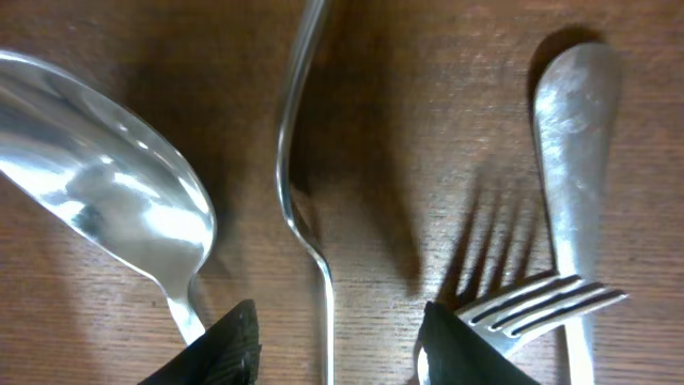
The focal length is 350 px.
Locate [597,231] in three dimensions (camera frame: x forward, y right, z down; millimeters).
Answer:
(95, 72, 11)

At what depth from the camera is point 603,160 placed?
8.8 centimetres

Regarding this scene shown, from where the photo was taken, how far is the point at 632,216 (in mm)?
93

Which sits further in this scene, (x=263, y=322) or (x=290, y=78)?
(x=263, y=322)

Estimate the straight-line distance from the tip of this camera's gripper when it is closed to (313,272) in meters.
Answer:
0.015

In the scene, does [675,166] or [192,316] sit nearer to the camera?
[675,166]

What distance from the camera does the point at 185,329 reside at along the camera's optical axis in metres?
0.111

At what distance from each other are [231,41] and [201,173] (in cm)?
3.5

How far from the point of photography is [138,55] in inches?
3.26

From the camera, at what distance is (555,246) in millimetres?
97

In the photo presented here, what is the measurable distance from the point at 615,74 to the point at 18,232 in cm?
16.5

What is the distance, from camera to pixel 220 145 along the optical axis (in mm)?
90

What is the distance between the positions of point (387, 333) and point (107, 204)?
3.50 inches

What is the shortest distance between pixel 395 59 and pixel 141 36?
0.198 feet

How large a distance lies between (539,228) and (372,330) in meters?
0.058

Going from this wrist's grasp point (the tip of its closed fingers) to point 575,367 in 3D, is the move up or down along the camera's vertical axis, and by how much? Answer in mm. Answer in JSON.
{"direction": "down", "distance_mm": 23}

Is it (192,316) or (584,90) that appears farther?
(192,316)

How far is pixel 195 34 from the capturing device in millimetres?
81

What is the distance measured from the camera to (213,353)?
6.5 cm

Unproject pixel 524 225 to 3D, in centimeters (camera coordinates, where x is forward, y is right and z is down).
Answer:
(9.5, 5.1, 0.9)

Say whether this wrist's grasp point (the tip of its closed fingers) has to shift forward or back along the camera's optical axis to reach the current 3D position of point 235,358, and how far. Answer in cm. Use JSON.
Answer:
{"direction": "back", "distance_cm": 1.8}

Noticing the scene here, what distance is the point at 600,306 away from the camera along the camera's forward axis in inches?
4.08

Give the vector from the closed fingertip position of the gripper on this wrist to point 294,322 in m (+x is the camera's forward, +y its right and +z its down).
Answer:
(0.015, -0.014, 0.007)

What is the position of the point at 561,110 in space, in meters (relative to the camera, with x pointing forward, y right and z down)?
(0.082, 0.053, -0.019)
